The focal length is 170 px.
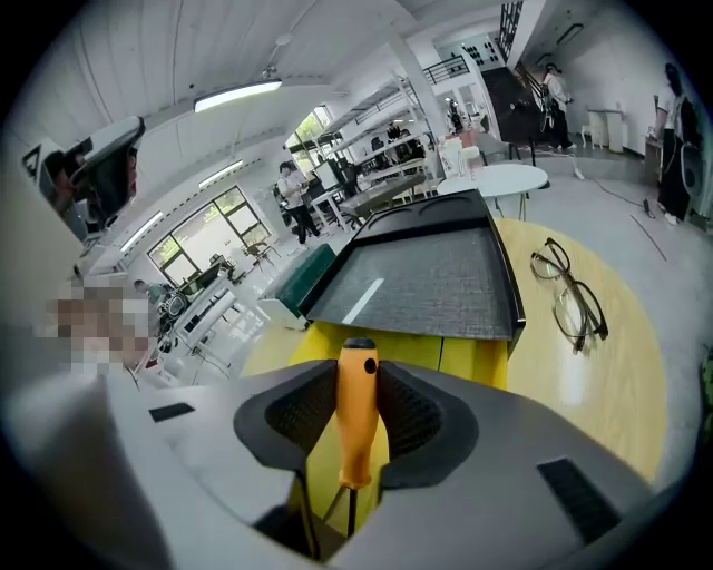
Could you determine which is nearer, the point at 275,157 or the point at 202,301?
the point at 202,301

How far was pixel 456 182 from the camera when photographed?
26.19 inches

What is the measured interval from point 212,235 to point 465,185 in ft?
21.22

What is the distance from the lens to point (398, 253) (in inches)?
8.37

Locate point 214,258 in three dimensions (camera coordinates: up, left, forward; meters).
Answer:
(0.694, 4.549, 4.434)

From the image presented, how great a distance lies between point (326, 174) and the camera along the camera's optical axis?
2454 millimetres

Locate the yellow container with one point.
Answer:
(469, 354)

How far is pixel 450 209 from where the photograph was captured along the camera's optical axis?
205 mm

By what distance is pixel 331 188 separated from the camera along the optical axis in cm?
268.0

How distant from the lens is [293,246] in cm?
430.3

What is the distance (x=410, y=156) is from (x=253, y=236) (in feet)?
17.12

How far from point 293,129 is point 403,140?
3372 mm

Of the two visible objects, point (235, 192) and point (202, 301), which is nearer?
point (202, 301)

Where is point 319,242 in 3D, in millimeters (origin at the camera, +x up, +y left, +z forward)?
(810, 799, 3458)

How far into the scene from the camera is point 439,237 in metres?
0.20

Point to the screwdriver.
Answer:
[358,412]

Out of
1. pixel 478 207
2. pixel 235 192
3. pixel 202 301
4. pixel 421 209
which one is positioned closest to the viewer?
pixel 478 207

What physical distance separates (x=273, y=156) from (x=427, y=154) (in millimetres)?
5090

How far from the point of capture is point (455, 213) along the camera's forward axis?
0.19 m
